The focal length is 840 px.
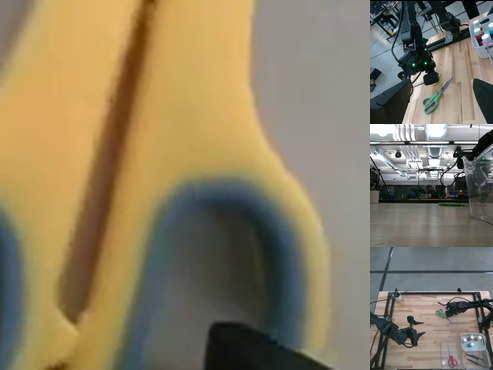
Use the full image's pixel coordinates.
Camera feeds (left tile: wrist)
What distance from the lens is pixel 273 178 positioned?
0.383ft

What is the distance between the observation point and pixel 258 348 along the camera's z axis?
9.9 centimetres

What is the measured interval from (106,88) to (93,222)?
1.8 cm

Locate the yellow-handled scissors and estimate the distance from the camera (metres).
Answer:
(191, 83), 0.115 metres

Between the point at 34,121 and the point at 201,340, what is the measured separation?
1.59 inches

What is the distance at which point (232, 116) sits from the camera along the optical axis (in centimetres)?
11.6

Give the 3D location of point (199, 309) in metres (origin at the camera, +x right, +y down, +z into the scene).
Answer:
(0.002, 0.018, 0.124)

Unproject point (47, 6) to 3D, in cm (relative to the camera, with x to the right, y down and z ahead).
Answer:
(-1.8, -2.3, 11.0)

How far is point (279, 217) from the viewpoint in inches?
4.65

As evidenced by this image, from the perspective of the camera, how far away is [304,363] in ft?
0.31

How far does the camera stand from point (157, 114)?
114 mm

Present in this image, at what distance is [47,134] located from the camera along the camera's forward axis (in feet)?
0.36

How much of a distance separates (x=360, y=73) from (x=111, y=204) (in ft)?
0.13

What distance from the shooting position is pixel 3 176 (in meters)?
0.11
